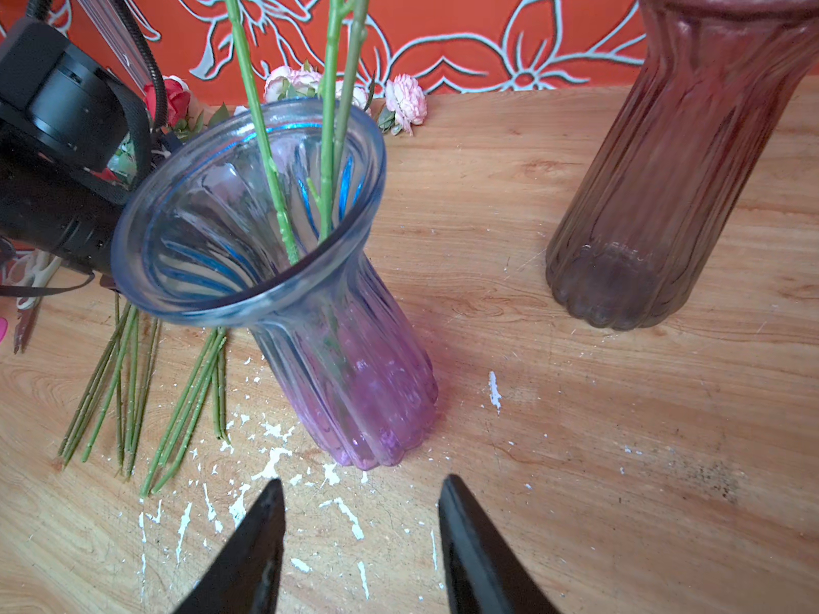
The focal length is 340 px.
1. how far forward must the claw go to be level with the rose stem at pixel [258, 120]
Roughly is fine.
10 centimeters.
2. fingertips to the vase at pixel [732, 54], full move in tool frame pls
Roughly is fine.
Right by 15 centimeters; up by 11 centimeters; forward by 10 centimeters.
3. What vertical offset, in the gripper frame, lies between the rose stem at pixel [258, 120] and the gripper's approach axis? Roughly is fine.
Up by 9 centimeters.
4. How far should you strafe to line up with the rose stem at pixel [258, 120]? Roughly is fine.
Left by 5 centimeters.
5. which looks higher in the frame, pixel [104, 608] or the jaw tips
The jaw tips.
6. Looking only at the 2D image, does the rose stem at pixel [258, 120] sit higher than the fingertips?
Yes.
